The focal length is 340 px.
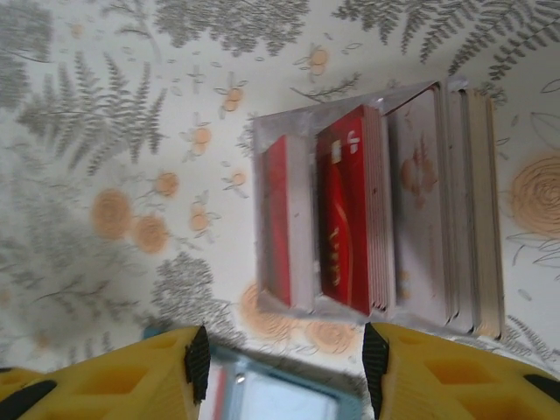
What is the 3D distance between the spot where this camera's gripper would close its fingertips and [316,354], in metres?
0.133

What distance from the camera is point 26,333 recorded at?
29.3cm

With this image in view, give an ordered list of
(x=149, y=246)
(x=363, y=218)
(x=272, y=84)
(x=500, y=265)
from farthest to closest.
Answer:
(x=149, y=246)
(x=272, y=84)
(x=363, y=218)
(x=500, y=265)

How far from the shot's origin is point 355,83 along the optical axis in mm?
209

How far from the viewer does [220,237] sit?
23.6 cm

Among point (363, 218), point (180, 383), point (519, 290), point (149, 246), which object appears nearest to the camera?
point (180, 383)

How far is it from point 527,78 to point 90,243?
1.033 ft

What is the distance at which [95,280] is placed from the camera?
0.886ft

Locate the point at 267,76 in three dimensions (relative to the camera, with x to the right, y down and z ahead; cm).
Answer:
(-1.0, -8.9, 22.8)

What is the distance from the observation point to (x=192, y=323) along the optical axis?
0.792 ft

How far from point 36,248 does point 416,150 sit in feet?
1.032

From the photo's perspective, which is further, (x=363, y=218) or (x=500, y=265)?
(x=363, y=218)

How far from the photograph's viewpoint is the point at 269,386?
0.726 ft

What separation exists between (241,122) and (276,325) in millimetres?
136

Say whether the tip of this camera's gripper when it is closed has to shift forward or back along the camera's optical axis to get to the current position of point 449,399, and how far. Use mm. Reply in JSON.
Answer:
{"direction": "back", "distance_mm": 37}

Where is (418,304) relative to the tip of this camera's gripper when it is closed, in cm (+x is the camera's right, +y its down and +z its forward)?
(5.2, 0.2, 4.1)

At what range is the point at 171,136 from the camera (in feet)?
0.821

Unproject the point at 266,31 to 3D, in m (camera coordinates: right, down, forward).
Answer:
(-0.011, -0.120, 0.228)

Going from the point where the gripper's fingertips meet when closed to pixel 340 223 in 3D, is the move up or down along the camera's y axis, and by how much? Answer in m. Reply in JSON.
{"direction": "up", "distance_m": 0.029}

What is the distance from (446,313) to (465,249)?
24 millimetres

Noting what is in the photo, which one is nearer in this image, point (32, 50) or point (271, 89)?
point (271, 89)

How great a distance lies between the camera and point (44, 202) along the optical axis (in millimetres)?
290

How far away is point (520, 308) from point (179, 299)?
0.210 meters

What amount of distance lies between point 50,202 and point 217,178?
162 millimetres

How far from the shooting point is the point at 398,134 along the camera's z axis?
0.470 ft

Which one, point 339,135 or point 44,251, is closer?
point 339,135

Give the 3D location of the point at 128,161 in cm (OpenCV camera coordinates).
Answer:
(-11.9, -3.7, 26.3)
